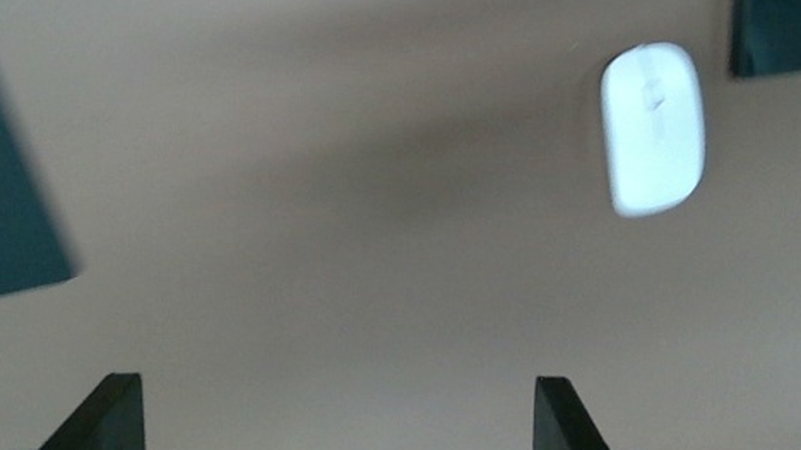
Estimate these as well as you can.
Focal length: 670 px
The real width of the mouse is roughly 6 cm.
